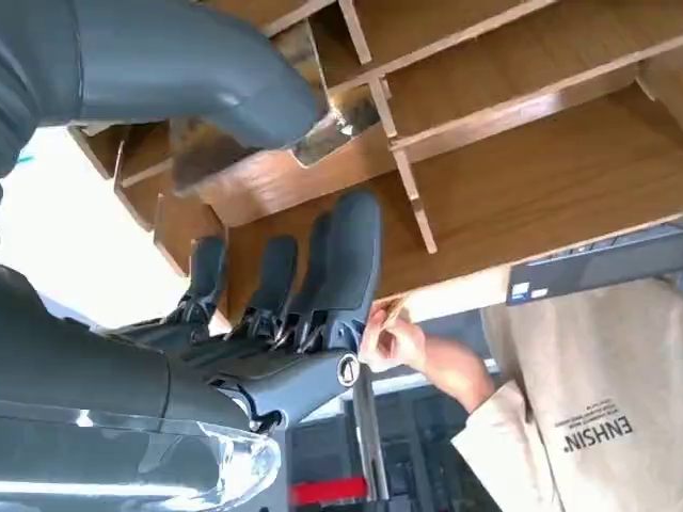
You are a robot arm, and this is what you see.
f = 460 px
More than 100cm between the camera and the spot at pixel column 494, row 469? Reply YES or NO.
NO.
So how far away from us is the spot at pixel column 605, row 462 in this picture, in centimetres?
65.6cm.
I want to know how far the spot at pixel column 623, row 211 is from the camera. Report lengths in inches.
7.1in.
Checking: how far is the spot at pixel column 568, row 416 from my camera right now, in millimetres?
691mm.
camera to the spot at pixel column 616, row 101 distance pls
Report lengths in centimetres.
20.4cm.
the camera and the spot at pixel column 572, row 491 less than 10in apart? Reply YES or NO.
NO.
